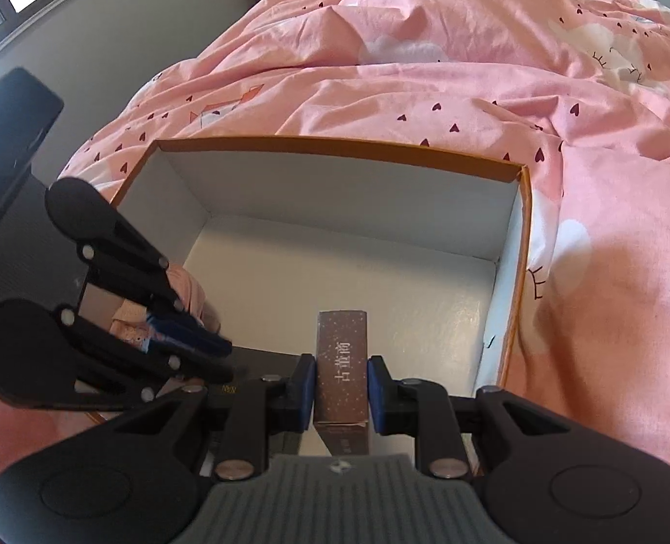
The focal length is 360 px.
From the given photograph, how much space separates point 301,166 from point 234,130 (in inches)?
7.51

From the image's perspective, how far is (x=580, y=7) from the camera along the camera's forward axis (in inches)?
14.14

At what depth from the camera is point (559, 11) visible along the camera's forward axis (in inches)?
13.74

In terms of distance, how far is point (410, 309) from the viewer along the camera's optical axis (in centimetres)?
26.7

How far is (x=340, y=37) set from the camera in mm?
432

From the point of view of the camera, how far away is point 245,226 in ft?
1.114

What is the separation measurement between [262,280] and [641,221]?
29.3 centimetres

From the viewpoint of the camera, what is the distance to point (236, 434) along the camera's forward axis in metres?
0.066

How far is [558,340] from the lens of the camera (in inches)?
7.31

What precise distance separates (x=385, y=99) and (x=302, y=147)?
0.183 meters

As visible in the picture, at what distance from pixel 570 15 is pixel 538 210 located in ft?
1.311

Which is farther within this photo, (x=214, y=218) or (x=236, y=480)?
(x=214, y=218)

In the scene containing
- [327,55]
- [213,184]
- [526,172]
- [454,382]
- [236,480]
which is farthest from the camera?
[327,55]

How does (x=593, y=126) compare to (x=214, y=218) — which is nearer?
(x=593, y=126)

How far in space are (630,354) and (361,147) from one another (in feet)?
0.643

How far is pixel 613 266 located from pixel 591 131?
0.170 meters

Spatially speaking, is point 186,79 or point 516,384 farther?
point 186,79

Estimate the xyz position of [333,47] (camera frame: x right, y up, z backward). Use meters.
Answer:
(-0.003, 0.314, -0.437)

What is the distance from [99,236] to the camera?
0.144m

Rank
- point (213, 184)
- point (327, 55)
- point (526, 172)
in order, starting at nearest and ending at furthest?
point (526, 172) < point (213, 184) < point (327, 55)

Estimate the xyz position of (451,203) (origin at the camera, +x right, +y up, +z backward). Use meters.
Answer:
(0.077, 0.045, -0.228)

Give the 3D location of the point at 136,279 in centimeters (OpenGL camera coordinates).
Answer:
(-10.1, -0.4, -16.6)

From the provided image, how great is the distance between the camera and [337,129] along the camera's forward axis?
35.0 centimetres
